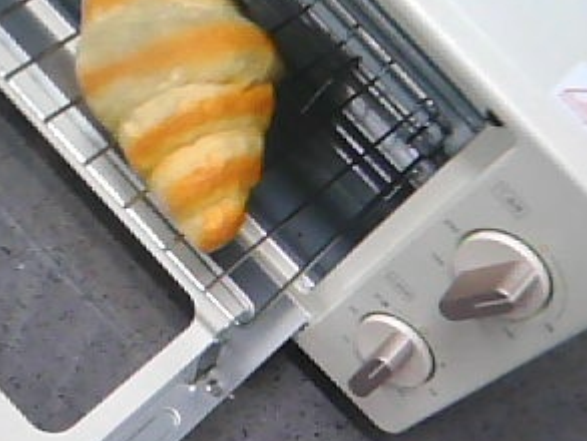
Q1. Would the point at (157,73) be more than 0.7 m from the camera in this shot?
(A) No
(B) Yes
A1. A

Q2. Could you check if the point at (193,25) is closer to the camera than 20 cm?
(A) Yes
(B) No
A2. B

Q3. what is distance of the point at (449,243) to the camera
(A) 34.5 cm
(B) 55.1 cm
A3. A

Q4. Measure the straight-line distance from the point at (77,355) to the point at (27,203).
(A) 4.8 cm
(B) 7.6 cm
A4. B

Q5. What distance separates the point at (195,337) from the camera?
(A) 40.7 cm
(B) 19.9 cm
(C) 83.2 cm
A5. A

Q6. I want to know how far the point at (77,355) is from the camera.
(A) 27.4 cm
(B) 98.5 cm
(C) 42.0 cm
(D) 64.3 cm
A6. C

